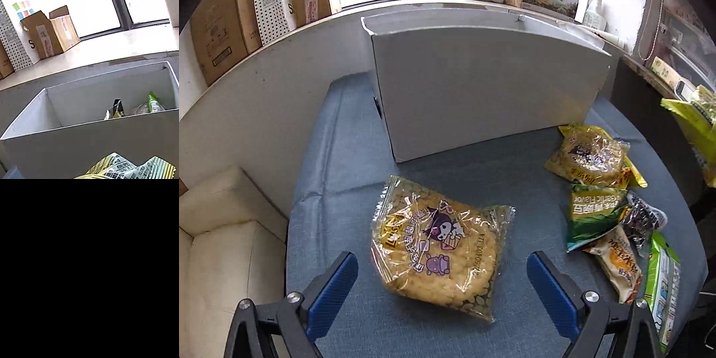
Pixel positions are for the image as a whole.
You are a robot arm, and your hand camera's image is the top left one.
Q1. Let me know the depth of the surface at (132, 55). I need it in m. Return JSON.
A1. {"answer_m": 0.494}

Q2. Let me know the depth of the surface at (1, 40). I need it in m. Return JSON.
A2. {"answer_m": 0.885}

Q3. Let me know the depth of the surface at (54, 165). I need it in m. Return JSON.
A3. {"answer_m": 0.311}

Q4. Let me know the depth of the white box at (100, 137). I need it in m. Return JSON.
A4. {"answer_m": 0.271}

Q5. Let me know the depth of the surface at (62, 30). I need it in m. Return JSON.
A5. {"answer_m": 0.919}

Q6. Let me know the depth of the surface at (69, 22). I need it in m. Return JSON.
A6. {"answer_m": 1.002}

